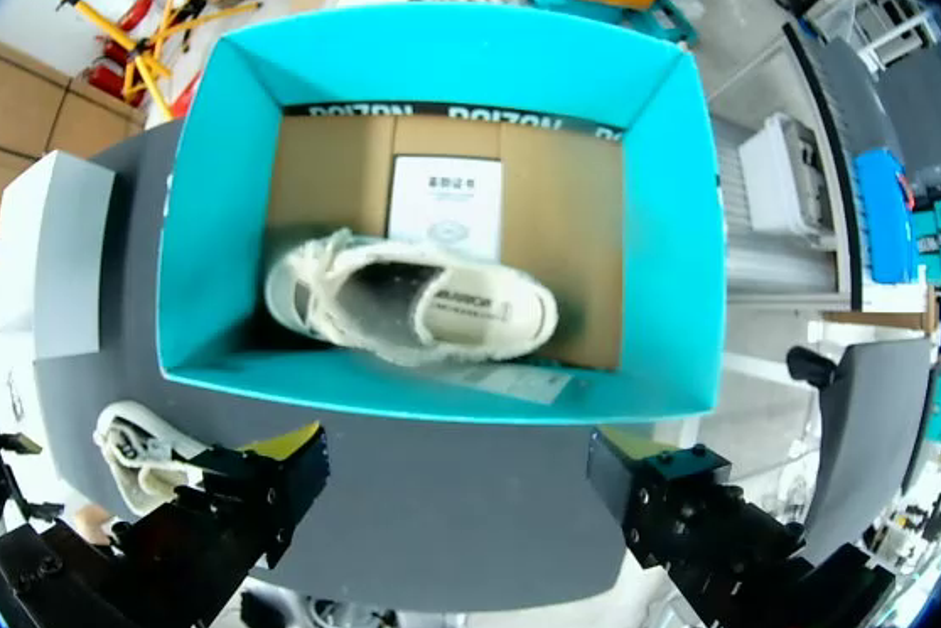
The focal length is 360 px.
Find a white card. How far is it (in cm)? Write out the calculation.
Position in the image: (442, 203)
Endpoints: (390, 201), (501, 211)
Size in pixels = sqrt((501 - 390)^2 + (211 - 201)^2) = 111 px
Actual size ≈ 11.1 cm
Depth = focal length * actual size / size in pixels = 360 * 11.1 / 111 = 36.0 cm
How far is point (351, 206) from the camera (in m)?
0.344
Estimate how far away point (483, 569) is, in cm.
35.2
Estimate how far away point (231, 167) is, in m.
0.260
